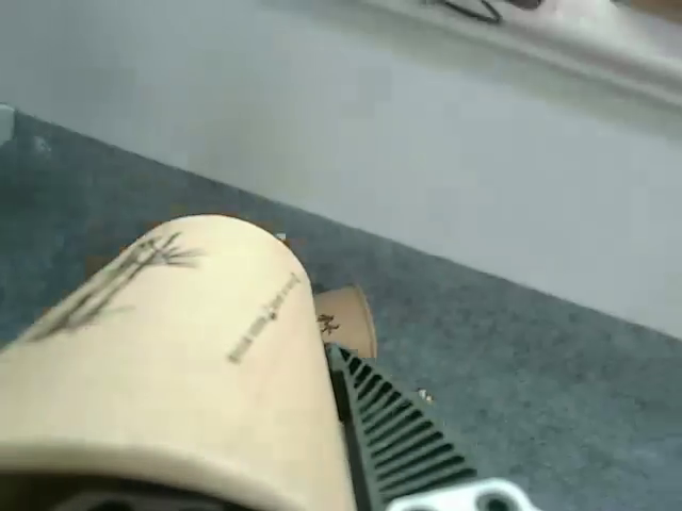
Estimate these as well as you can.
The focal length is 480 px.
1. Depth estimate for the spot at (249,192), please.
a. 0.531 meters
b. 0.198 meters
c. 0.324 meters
a.
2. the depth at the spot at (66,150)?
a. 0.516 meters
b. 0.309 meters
a.
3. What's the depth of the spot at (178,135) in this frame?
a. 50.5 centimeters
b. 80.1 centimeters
a.
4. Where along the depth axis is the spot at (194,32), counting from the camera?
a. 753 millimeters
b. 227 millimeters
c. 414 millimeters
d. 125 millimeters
c.
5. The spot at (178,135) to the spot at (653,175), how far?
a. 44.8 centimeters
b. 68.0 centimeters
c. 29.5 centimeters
a.
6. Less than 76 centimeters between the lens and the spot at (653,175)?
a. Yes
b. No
a.
